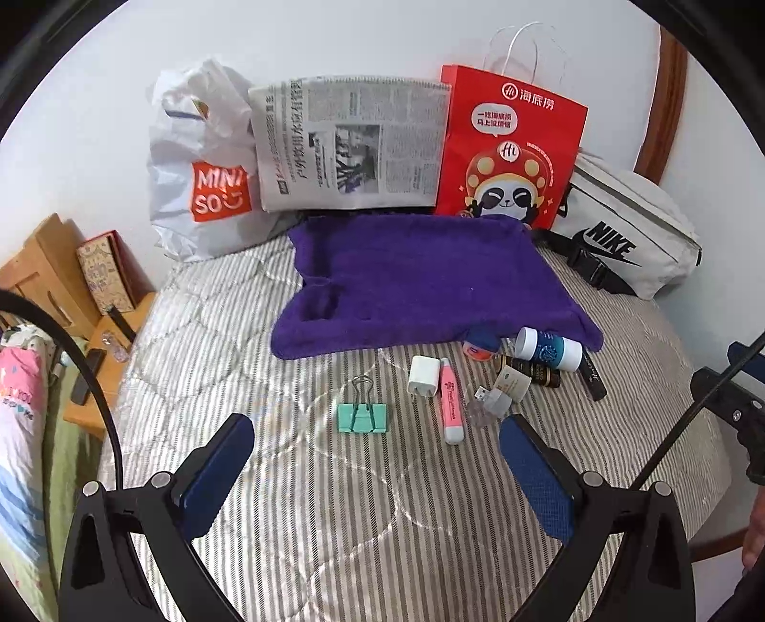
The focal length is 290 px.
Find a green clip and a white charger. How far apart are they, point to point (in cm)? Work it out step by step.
Green clip: pixel (359, 417), depth ≈ 24.4 cm
White charger: pixel (426, 368), depth ≈ 26.2 cm
Gap in the image plane ≈ 7.2 cm
Depth gap = 26.2 − 24.4 = 1.8 cm
Straight-line distance = √(gap in the image plane² + depth gap²) = √(7.2² + 1.8²) = 7.4 cm
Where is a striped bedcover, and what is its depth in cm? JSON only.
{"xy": [397, 526], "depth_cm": 19.5}
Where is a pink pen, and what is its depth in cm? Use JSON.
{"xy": [450, 396], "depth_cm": 25.9}
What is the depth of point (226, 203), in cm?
31.4
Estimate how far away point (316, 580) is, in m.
0.16
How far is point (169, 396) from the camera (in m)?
0.25
